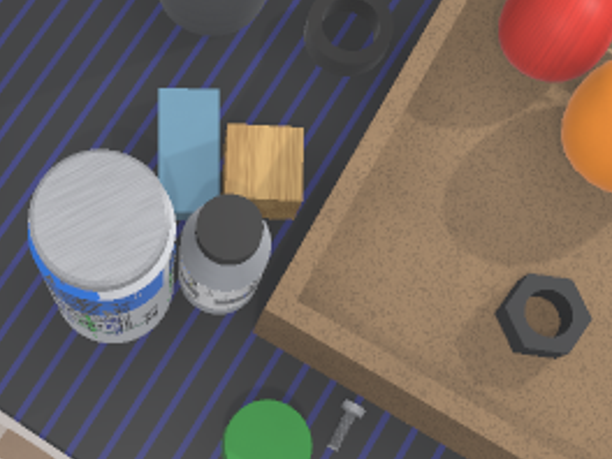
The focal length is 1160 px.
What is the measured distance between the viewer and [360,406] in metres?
0.599

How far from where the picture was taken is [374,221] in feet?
2.071

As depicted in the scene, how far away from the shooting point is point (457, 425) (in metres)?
0.546

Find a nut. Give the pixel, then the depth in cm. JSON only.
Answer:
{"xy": [564, 307], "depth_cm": 62.0}

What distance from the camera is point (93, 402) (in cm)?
59.4

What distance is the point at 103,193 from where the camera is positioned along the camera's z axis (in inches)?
18.23

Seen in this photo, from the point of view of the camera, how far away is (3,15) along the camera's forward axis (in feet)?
2.088

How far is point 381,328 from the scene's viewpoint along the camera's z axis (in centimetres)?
61.8
